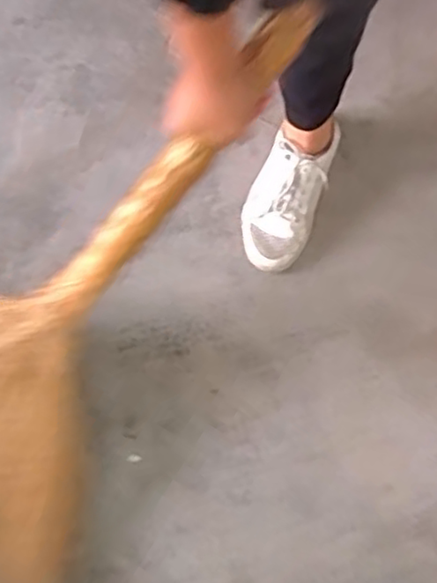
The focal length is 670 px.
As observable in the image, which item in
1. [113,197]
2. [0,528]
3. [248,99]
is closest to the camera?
[248,99]

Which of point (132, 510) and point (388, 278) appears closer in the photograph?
point (132, 510)

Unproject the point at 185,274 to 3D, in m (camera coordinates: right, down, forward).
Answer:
(-0.045, -0.024, 0.906)

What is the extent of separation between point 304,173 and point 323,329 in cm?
20.4

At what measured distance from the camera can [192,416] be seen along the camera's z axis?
33.37 inches

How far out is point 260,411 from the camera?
0.848 meters

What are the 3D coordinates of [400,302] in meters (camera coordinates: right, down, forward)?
(0.239, 0.014, 0.895)

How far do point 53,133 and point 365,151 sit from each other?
0.454 m

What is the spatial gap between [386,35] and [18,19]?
56.4 cm

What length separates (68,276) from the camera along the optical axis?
27.21 inches

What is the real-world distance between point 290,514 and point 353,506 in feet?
0.250

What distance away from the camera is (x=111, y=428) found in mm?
839

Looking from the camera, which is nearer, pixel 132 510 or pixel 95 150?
pixel 132 510

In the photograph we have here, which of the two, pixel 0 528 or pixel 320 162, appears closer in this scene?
pixel 0 528

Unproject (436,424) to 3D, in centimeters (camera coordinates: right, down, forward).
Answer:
(27.0, 16.4, 85.2)

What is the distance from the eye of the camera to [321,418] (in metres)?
0.847

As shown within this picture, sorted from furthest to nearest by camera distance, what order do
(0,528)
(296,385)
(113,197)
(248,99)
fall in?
(113,197) → (296,385) → (0,528) → (248,99)

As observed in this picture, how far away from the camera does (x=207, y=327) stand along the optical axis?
0.880 meters

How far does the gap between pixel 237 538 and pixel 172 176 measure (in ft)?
1.464

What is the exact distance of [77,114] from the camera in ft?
3.198

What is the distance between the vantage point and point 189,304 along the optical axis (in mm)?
893

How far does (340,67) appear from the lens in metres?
0.802

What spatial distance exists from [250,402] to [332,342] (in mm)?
131
